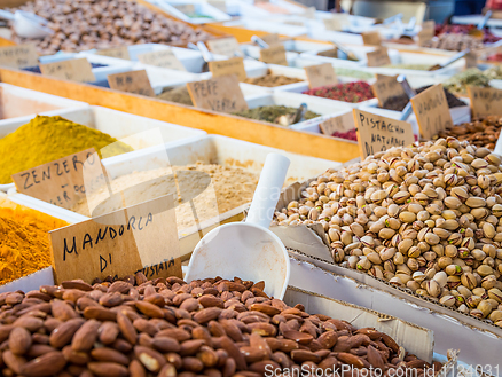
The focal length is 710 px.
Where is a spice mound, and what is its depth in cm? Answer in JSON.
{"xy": [189, 181], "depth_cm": 107.1}
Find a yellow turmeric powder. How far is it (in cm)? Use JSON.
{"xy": [37, 148], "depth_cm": 113.0}
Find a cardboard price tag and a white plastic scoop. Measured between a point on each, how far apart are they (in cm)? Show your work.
Cardboard price tag: at (119, 244), depth ≈ 82.0 cm
White plastic scoop: at (249, 240), depth ≈ 85.3 cm
Gap in the image plane ≈ 15.1 cm
Depth gap = 85.3 − 82.0 = 3.3 cm
Straight-line distance = √(gap in the image plane² + depth gap²) = √(15.1² + 3.3²) = 15.5 cm
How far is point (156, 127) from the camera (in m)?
1.31
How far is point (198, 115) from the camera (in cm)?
128.0
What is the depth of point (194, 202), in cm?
102.3
